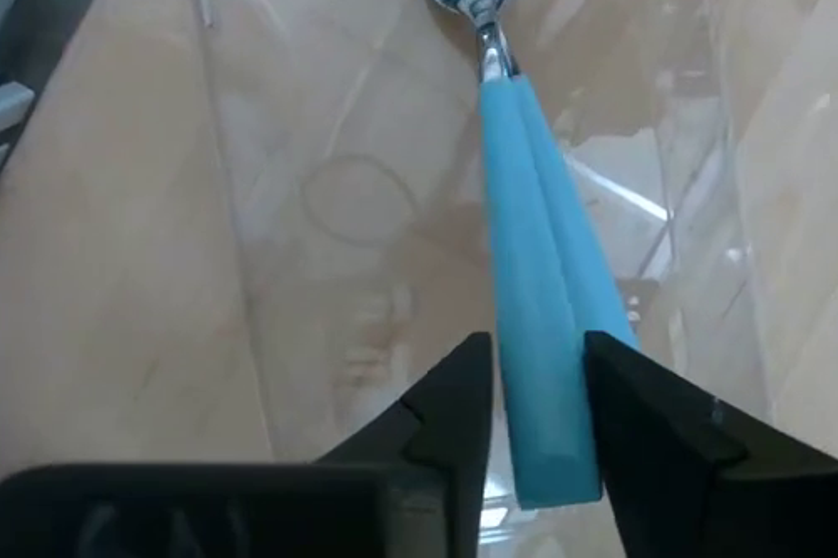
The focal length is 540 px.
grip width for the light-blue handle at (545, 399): 1.3cm
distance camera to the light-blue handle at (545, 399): 9.0cm
